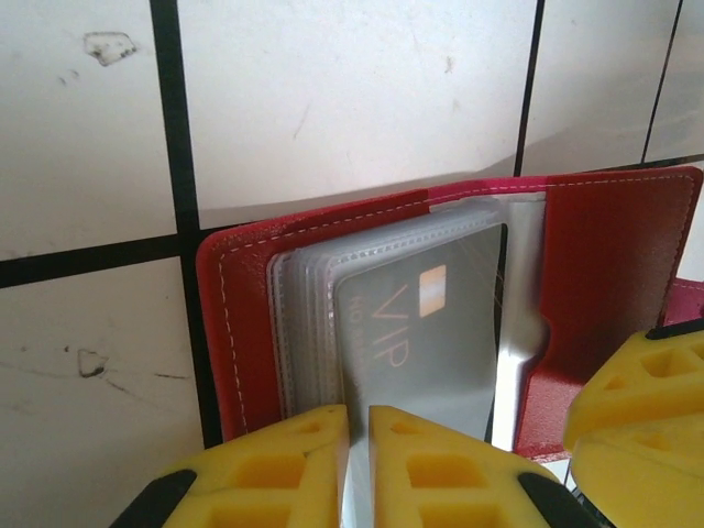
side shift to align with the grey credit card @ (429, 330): 17 mm right
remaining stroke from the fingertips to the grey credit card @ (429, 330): 16 mm
